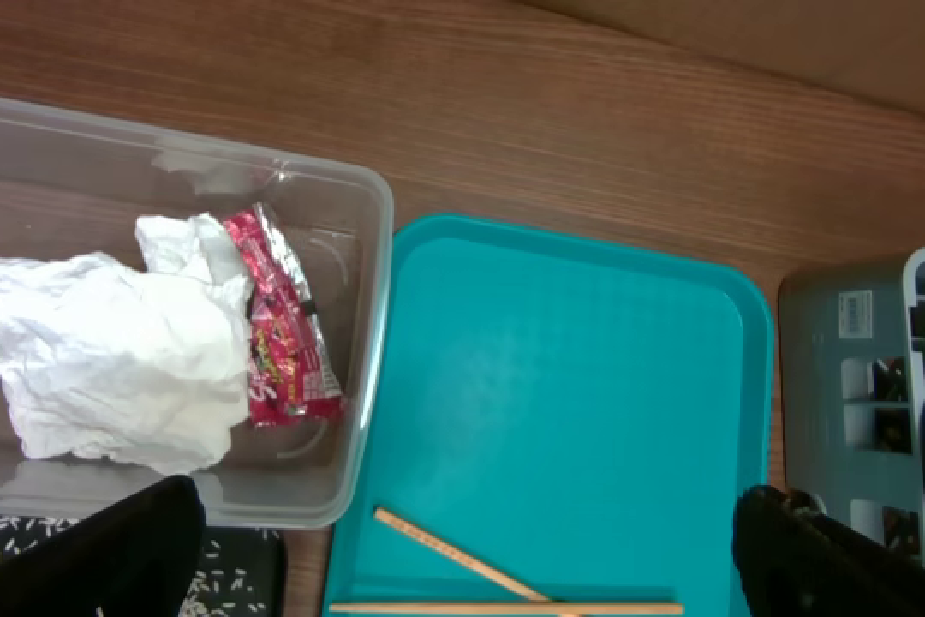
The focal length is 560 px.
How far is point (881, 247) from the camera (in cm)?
48.2
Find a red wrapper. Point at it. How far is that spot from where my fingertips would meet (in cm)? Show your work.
Where the fingertips would meet: pixel (465, 507), depth ≈ 9.5 cm
Red wrapper: pixel (280, 326), depth ≈ 34.9 cm
Ahead = object depth - fingertip depth = 34.9 - 9.5 = 25.4 cm
Right of the fingertips ≈ -11.9 cm
Down from the fingertips ≈ -2.4 cm
Distance = √(ahead² + right² + down²) = √(25.4² + (-11.9)² + (-2.4)²) = 28.2 cm
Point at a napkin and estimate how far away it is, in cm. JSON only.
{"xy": [101, 350], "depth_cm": 32.8}
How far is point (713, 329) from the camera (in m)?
0.43
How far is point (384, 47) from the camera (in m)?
0.41
